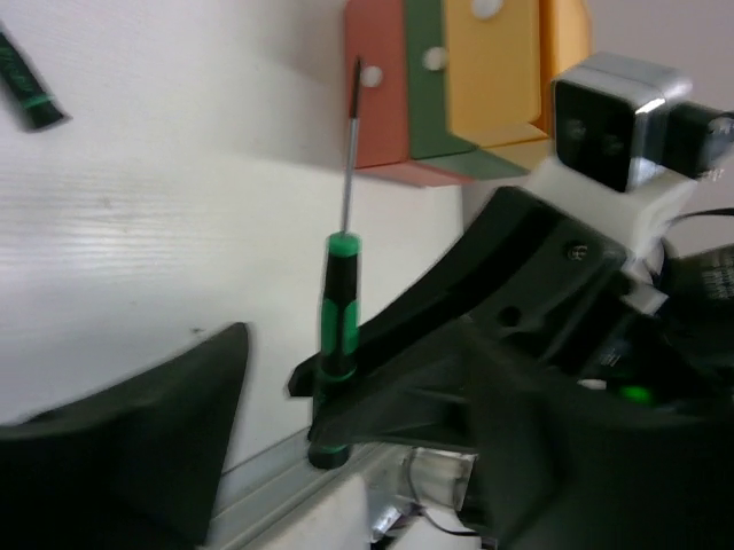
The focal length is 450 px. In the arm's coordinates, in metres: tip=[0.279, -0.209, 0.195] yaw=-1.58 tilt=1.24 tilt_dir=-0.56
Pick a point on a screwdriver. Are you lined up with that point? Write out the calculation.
Screwdriver: at (340, 304)
Where the gripper would land if lowered vertically: (347, 330)
Error right in the image ≈ -0.007 m
Error up in the image ≈ 0.009 m
Image right, in the arm's axes = (cos(yaw), sin(yaw)) = (cos(-1.58), sin(-1.58)) = (-0.009, -1.000)
Image up, in the arm's axes = (-sin(yaw), cos(yaw)) = (1.000, -0.009)
Move = error right × image right + error up × image up = -0.007 × (-0.009, -1.000) + 0.009 × (1.000, -0.009) = (0.009, 0.007) m
New position = tip + move = (0.279, -0.209) + (0.009, 0.007) = (0.288, -0.202) m
Length of the move = √(0.009² + 0.007²) = 0.011 m
Lined up (within 0.02 m)? 0.011 < 0.02, so yes
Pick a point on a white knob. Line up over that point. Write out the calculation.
White knob: at (371, 79)
Where the gripper would land if lowered vertically: (347, 330)
Error right in the image ≈ 0.261 m
Error up in the image ≈ 0.244 m
Image right, in the arm's axes = (cos(yaw), sin(yaw)) = (cos(-1.58), sin(-1.58)) = (-0.009, -1.000)
Image up, in the arm's axes = (-sin(yaw), cos(yaw)) = (1.000, -0.009)
Move = error right × image right + error up × image up = 0.261 × (-0.009, -1.000) + 0.244 × (1.000, -0.009) = (0.242, -0.263) m
New position = tip + move = (0.279, -0.209) + (0.242, -0.263) = (0.521, -0.472) m
Length of the move = √(0.242² + (-0.263)²) = 0.357 m
Lined up before the move (within 0.02 m)? 0.357 ≥ 0.02, so no
